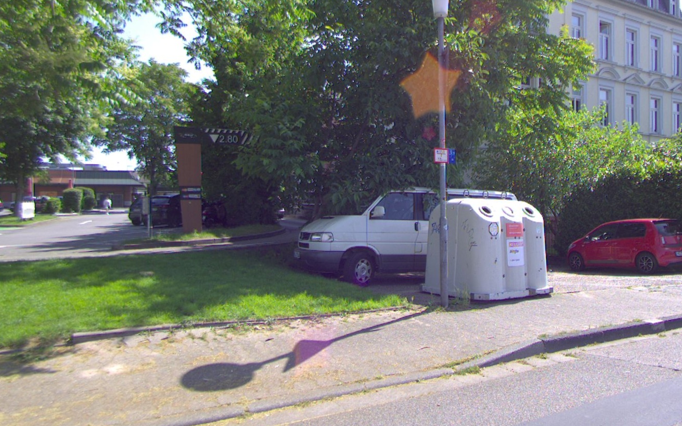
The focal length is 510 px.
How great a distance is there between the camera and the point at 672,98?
30169 millimetres

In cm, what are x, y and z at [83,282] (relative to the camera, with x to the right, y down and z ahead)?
(-322, 84, 682)

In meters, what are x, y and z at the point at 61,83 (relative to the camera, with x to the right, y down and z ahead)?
(-2.82, -1.27, 5.48)

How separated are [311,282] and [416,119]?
4.79m

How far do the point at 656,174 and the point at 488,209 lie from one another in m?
10.0

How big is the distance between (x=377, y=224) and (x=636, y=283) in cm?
501

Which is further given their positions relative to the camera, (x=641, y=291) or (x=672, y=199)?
(x=672, y=199)

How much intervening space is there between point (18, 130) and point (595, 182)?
3128 centimetres

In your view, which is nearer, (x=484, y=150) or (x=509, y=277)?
(x=509, y=277)

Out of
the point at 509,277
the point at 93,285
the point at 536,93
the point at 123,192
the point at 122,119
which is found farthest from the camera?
the point at 123,192

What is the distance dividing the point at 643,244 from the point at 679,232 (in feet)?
3.85

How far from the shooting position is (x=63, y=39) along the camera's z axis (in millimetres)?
5300

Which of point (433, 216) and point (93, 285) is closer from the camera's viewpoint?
point (93, 285)

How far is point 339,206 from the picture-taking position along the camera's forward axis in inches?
377

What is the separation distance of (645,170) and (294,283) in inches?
507

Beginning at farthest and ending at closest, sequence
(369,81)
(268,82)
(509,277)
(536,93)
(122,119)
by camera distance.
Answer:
(122,119)
(536,93)
(268,82)
(369,81)
(509,277)

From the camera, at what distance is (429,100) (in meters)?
9.44

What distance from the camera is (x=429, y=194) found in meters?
9.85

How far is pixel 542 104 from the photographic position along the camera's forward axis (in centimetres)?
1487

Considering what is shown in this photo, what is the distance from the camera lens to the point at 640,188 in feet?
48.4

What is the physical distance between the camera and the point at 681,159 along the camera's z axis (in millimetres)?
14064

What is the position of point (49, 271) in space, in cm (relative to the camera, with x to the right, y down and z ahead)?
(-401, 77, 753)

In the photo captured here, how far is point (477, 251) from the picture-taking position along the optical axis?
24.4ft
